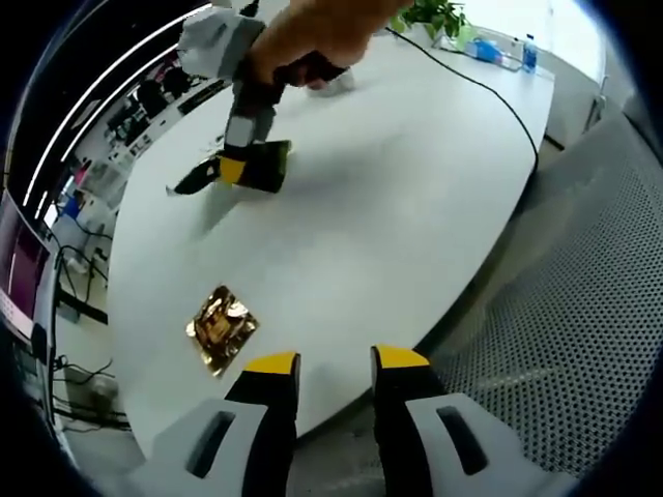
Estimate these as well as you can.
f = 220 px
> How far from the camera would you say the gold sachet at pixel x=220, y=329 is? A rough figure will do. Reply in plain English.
Approximately 0.16 m.
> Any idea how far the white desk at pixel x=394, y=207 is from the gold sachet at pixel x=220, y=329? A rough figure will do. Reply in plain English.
0.18 m or so.
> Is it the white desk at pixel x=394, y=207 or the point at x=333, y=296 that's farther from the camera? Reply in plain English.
The white desk at pixel x=394, y=207 is further away.
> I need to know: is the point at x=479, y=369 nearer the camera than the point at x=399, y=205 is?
yes
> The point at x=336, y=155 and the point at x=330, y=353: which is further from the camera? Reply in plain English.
It would be the point at x=336, y=155.
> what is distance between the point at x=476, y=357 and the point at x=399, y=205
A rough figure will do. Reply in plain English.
Best guess: 0.14 m.
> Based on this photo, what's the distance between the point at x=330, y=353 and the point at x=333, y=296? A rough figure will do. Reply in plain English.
Close to 0.04 m.
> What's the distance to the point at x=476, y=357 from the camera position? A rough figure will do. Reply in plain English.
Approximately 0.11 m.
